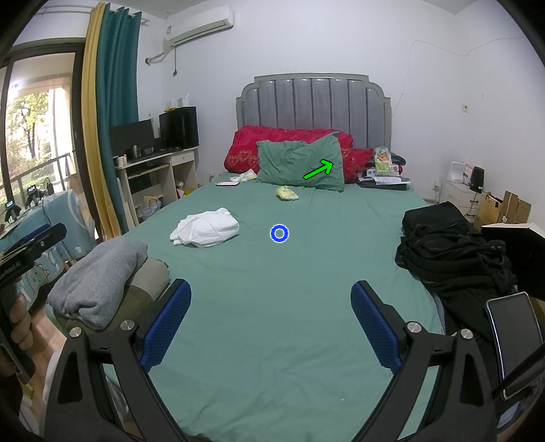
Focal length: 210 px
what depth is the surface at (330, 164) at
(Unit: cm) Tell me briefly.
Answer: 116.9 centimetres.
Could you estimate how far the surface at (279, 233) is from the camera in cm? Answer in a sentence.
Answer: The depth is 76.5 centimetres.
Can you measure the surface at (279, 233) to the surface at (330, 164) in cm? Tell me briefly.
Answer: Somewhere around 65.3 centimetres.
